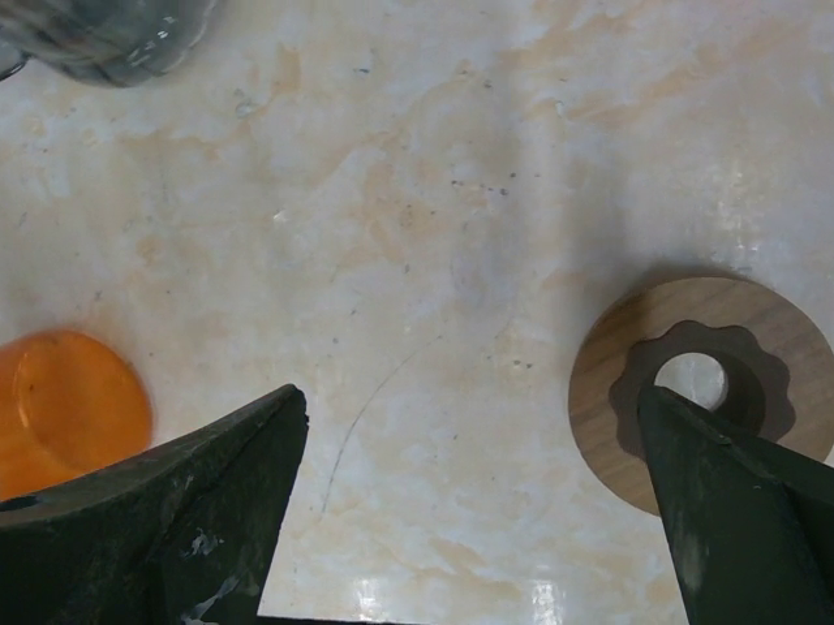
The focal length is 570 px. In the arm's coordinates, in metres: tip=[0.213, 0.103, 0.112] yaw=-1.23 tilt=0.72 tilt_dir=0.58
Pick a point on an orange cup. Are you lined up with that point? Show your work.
Orange cup: pixel (46, 400)
Spot straight below the gripper: (527, 323)
Error right in the image ≈ -0.218 m
Error up in the image ≈ -0.038 m
Image right, in the arm's axes = (cos(yaw), sin(yaw)) = (cos(-1.23), sin(-1.23)) = (0.334, -0.942)
Image up, in the arm's axes = (-sin(yaw), cos(yaw)) = (0.942, 0.334)
Move = error right × image right + error up × image up = -0.218 × (0.334, -0.942) + (-0.038) × (0.942, 0.334) = (-0.109, 0.193) m
New position = tip + move = (0.213, 0.103) + (-0.109, 0.193) = (0.104, 0.296) m
Length of the move = √((-0.109)² + 0.193²) = 0.222 m
Lined up (within 0.02 m)? 0.222 ≥ 0.02, so no
